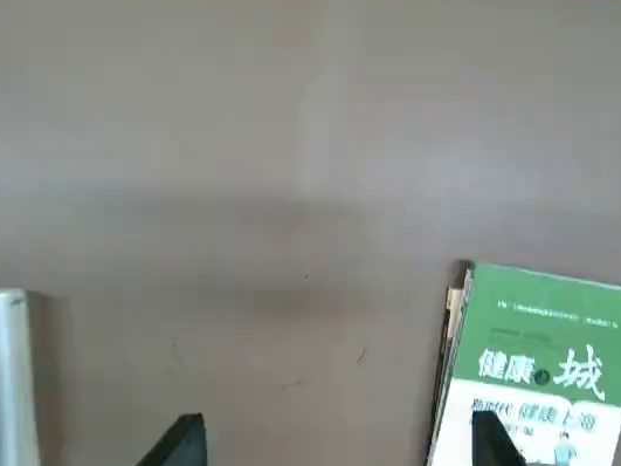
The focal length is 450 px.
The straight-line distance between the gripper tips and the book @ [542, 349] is 31.9 cm.
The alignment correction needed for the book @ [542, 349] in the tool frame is 17.1 cm to the right and 6.4 cm down.
